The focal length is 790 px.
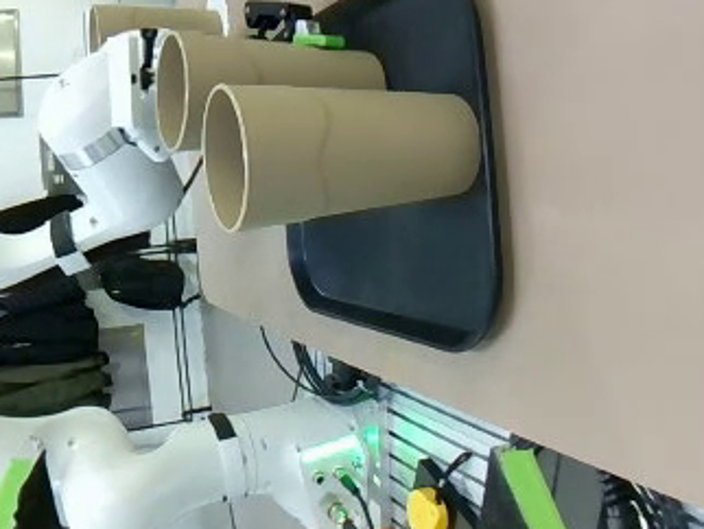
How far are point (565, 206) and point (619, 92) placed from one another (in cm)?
7.6

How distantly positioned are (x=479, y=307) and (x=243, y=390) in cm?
340.6

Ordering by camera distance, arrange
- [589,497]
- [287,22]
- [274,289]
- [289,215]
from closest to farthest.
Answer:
[289,215] → [287,22] → [589,497] → [274,289]

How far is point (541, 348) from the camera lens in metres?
0.465

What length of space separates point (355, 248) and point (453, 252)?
153 mm

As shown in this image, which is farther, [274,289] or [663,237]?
[274,289]

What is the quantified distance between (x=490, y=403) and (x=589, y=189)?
0.564 ft

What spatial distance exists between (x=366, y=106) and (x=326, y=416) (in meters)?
0.621

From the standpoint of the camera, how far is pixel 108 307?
162.26 inches

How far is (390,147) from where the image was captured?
0.461 metres

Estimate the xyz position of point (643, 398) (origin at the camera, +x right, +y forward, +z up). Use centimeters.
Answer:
(15.2, 39.0, -6.9)

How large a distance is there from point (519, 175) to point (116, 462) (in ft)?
2.170

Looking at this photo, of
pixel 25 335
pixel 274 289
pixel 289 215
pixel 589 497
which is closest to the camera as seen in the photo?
pixel 289 215

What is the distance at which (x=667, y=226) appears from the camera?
36.4 cm

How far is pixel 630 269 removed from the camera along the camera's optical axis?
39.0 centimetres

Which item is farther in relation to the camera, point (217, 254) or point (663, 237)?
point (217, 254)

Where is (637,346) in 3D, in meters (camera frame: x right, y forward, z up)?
(0.147, 0.391, -0.042)

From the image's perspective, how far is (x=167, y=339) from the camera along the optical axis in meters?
4.274

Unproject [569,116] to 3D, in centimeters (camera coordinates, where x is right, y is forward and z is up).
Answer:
(11.9, 41.7, 7.9)

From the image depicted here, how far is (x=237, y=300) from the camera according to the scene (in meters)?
1.004

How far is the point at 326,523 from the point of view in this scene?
99.8 centimetres

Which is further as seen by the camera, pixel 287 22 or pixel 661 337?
pixel 287 22

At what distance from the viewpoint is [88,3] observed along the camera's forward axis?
3.956 metres
